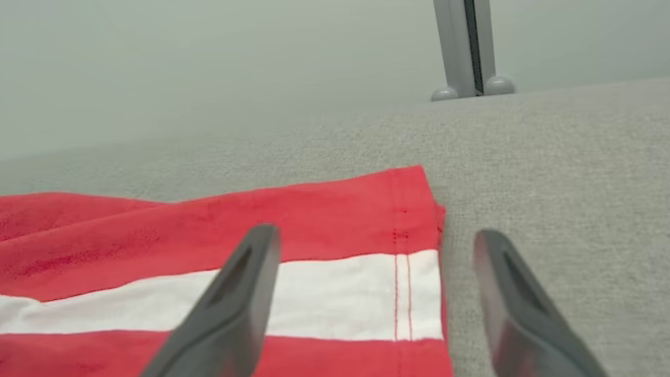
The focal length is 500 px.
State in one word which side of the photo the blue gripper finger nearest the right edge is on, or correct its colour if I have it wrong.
Grey
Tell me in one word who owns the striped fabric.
Unknown
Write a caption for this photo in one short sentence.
A red and white striped piece of fabric lies on a grey surface in front of a gripper.
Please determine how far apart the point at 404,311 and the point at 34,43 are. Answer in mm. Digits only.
846
